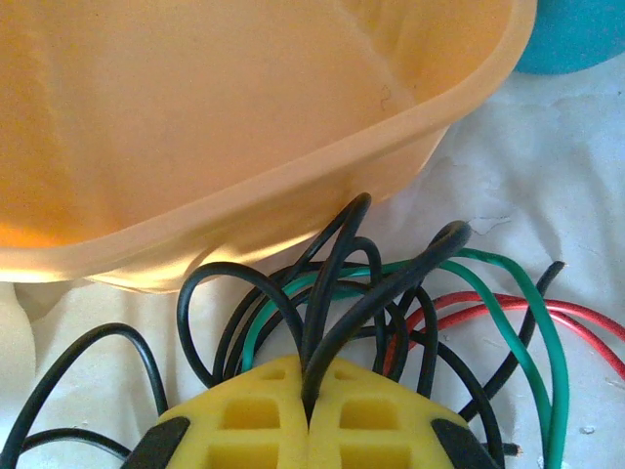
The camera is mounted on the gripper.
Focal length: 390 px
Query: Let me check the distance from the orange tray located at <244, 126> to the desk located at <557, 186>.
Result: 4.9 inches
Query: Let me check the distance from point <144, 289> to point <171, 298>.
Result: 0.5 inches
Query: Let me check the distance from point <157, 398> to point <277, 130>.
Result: 4.2 inches
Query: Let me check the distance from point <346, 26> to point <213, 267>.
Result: 5.3 inches
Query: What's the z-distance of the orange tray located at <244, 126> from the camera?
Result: 6.2 inches
